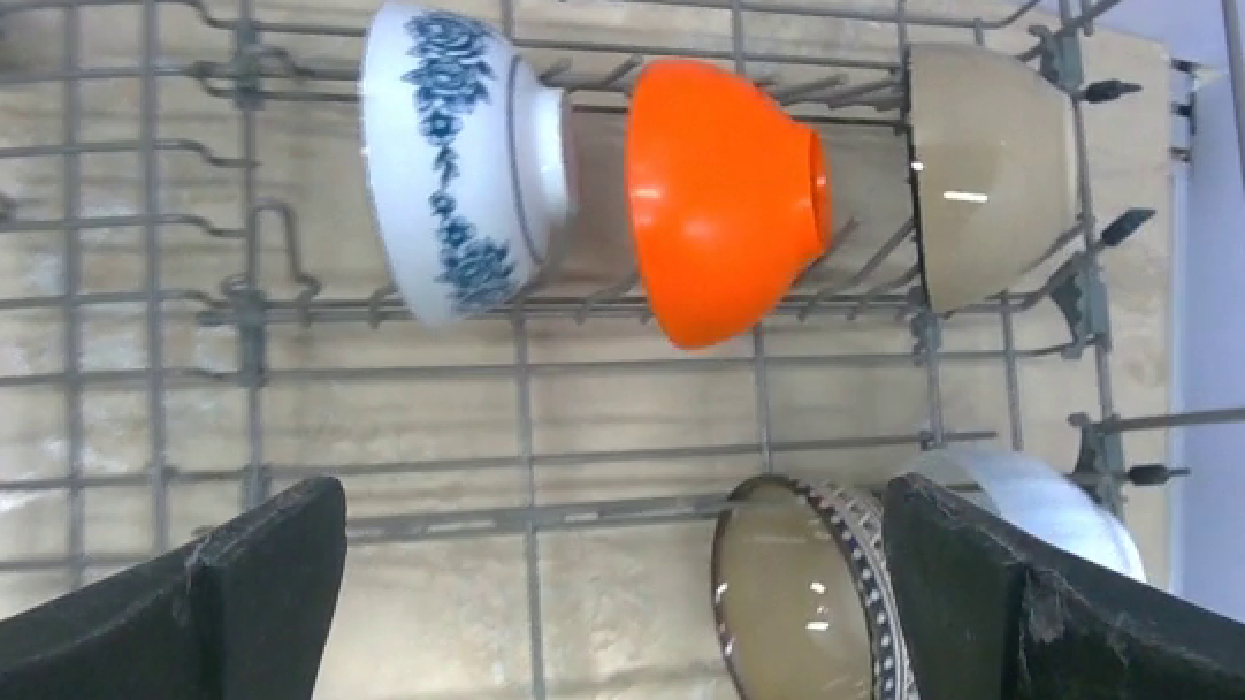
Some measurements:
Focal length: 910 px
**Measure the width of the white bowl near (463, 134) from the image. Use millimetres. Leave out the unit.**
70

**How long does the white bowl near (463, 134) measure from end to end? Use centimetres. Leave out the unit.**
10.0

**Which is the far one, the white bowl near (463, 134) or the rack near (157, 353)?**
rack

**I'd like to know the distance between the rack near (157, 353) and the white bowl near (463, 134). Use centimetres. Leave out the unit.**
17.7

